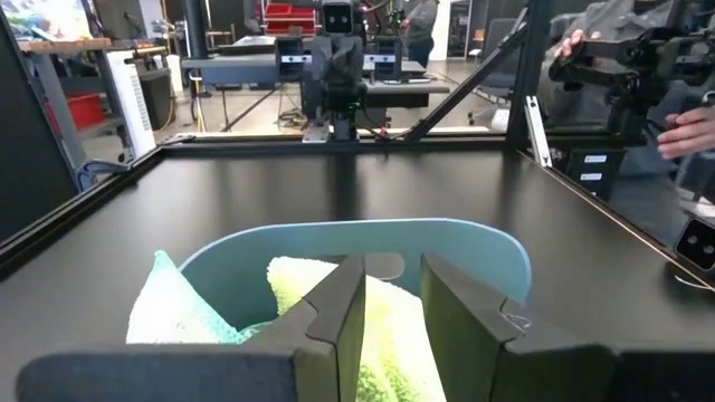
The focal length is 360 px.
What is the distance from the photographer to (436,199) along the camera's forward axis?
53.2 centimetres

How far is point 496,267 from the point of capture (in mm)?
214

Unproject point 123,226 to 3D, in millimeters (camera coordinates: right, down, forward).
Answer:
(-300, 27, 453)

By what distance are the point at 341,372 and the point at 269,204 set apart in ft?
1.54

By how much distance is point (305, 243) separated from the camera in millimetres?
218

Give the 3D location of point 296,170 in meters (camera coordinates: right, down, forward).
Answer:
(-0.113, -0.061, 0.638)

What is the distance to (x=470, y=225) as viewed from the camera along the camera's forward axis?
8.59 inches

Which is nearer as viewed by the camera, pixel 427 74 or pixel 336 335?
pixel 336 335

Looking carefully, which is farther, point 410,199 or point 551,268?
point 410,199

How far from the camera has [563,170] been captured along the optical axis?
0.79m

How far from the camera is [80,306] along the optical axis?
322 millimetres

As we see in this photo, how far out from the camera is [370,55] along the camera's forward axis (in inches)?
21.61

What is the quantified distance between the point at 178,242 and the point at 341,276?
0.39 m

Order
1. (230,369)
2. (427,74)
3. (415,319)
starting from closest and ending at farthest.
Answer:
(230,369)
(415,319)
(427,74)

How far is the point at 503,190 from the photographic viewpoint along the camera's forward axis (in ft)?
1.84

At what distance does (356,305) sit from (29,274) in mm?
445

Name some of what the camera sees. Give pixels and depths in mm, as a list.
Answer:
- yellow-green towels [390,334]: 156 mm

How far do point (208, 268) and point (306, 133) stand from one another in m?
0.62
